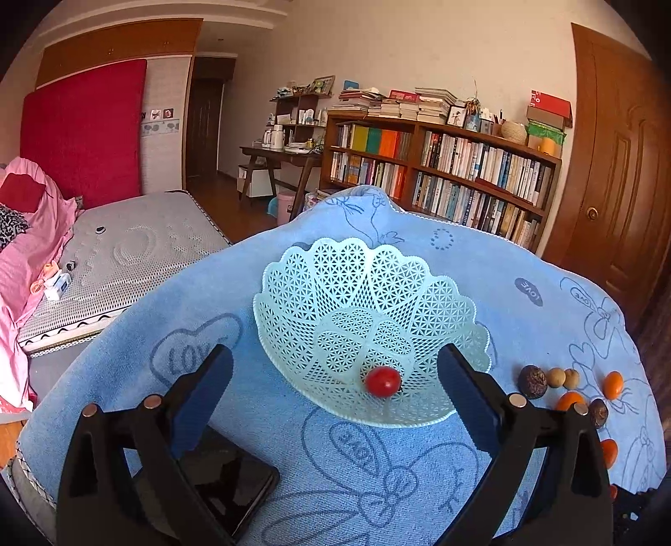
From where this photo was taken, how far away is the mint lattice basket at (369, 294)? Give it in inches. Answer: 11.7
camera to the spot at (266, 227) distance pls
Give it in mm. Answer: 2378
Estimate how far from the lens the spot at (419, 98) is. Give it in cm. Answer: 114.3
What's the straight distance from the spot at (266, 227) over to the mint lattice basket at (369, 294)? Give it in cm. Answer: 223.8
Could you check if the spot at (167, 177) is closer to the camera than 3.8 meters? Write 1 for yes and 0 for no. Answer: 1
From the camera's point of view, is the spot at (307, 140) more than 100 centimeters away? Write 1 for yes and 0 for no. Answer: 1
